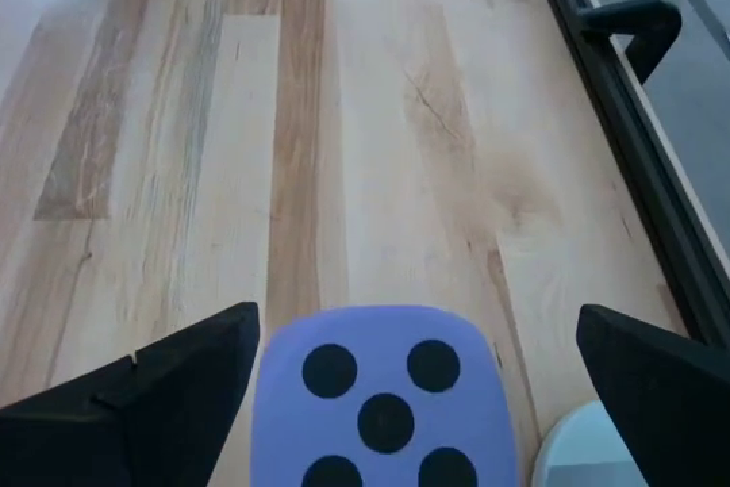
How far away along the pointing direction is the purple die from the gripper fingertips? 0.010 m
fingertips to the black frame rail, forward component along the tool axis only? 0.266 m
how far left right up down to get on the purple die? left: 0.010 m, down: 0.038 m
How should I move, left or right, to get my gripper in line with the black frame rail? right
